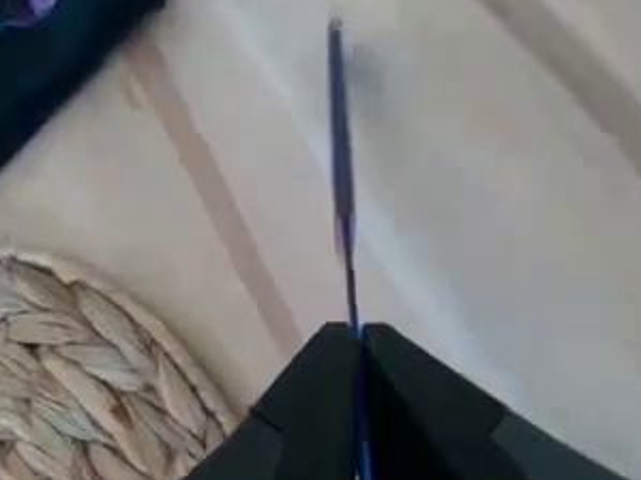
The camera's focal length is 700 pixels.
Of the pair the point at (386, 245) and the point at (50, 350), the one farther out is the point at (50, 350).
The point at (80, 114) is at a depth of 29.4 cm.
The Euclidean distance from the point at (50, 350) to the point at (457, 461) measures 22.4 cm.
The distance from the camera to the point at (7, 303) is 27.2 cm.
